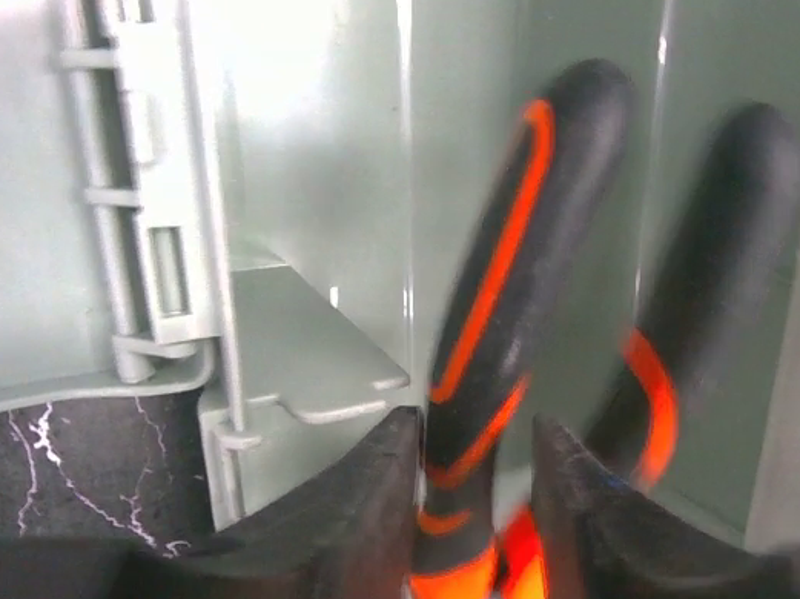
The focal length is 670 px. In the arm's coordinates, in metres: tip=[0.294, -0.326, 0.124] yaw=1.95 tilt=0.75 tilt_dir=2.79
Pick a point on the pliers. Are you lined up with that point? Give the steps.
Pliers: pixel (495, 263)
Spot straight below the gripper: (319, 312)
Offset right in the picture ≈ -0.011 m, after correcting for the viewing angle (in raw pixels, the point is right of the landing spot)
Offset up in the picture ≈ 0.043 m
Picture right, in the arm's axes = (cos(yaw), sin(yaw)) = (cos(1.95), sin(1.95)) = (-0.370, 0.929)
Picture up, in the arm's axes = (-sin(yaw), cos(yaw)) = (-0.929, -0.370)
Move = offset right * picture right + offset up * picture up = -0.011 * (-0.370, 0.929) + 0.043 * (-0.929, -0.370) = (-0.036, -0.026) m
New position = tip + move = (0.294, -0.326) + (-0.036, -0.026) = (0.258, -0.352) m
Length of the move = sqrt((-0.036)^2 + (-0.026)^2) = 0.044 m
Lined up (within 0.02 m)? 0.044 >= 0.02, so no
